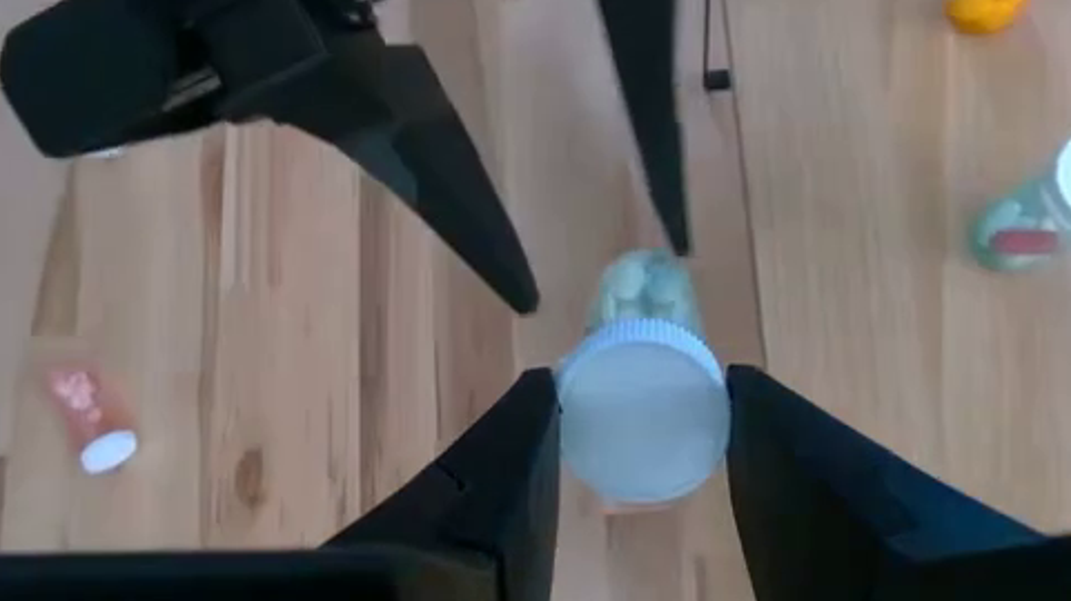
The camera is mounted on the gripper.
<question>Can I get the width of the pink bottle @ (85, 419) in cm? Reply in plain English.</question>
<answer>Measured across, the pink bottle @ (85, 419) comes to 3.6cm.</answer>
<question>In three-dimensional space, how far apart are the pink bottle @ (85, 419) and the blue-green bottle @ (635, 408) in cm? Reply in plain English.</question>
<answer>The estimated distance from the blue-green bottle @ (635, 408) to the pink bottle @ (85, 419) is 43.5cm.</answer>
